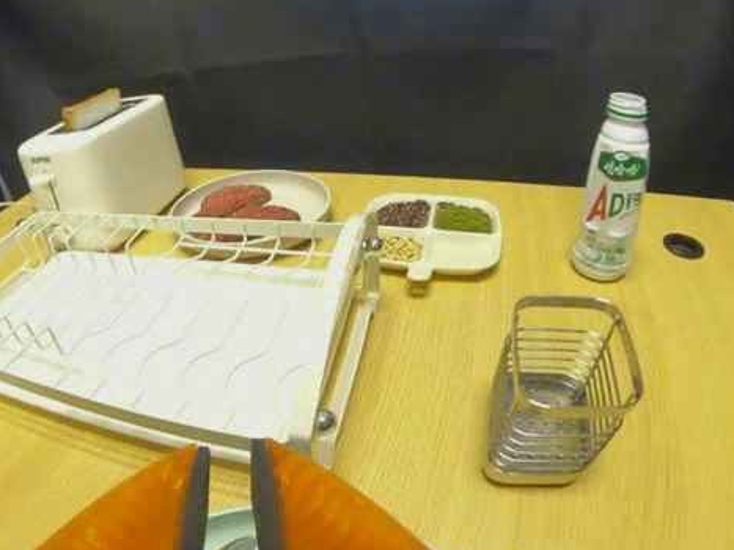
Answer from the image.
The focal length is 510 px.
**Question:** Report the depth value at the surface at (43, 236). (Unit: inches)
**Answer:** I'd say 20.7 in.

**Question:** Does the camera see the white toaster located at (101, 154) at a greater distance than the drink bottle located at (613, 187)?
**Answer:** Yep

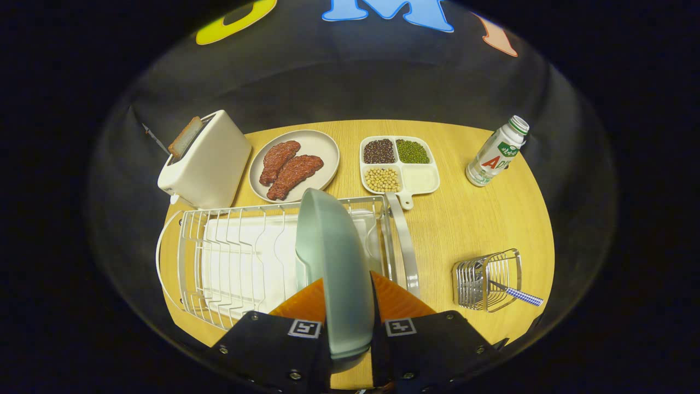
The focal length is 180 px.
**Question:** Report the depth value at the beige plate located at (295, 164). (Unit: inches)
**Answer:** I'd say 13.3 in.

